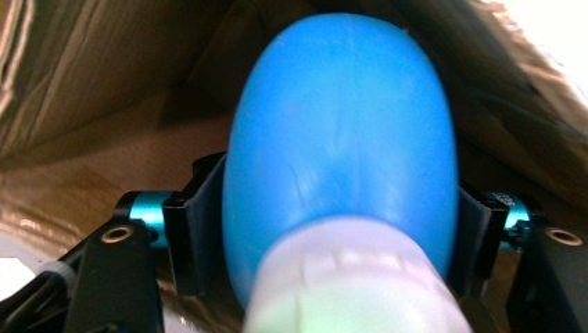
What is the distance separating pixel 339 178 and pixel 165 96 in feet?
0.49

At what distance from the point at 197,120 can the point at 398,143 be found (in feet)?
0.48

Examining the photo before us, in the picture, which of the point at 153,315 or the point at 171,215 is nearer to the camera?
the point at 153,315

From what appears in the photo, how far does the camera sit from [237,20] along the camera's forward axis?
19.8cm

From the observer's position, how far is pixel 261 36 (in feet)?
0.66

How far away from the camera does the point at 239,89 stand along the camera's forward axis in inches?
8.48

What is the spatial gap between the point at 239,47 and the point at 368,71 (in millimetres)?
155

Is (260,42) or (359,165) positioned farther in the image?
(260,42)

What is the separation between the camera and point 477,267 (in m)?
0.08

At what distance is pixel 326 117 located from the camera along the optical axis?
0.07m

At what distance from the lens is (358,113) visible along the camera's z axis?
0.226 ft

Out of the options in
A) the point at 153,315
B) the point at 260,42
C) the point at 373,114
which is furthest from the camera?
the point at 260,42

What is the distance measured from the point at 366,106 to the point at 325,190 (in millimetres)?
22

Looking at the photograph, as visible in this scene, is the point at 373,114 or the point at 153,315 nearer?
the point at 153,315

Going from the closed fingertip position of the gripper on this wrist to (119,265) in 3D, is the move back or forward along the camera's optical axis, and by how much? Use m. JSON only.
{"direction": "back", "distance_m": 0.053}

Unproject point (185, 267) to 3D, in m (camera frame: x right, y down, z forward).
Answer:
(-0.028, 0.025, 0.076)

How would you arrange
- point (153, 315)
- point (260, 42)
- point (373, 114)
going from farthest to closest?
point (260, 42), point (373, 114), point (153, 315)

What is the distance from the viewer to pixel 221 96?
0.713 feet

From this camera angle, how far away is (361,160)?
0.218 ft

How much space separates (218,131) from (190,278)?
0.423ft

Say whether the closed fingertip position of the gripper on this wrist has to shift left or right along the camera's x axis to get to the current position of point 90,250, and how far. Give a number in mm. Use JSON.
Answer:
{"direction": "left", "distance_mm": 51}

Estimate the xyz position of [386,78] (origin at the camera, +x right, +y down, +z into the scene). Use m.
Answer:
(0.022, -0.021, 0.073)

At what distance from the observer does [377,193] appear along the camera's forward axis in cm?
6.6

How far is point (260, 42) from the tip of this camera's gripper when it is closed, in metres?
0.13

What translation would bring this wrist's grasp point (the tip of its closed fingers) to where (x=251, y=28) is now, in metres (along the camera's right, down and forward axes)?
(-0.038, -0.094, 0.088)

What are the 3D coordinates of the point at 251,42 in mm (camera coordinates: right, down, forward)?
(-29, -84, 203)
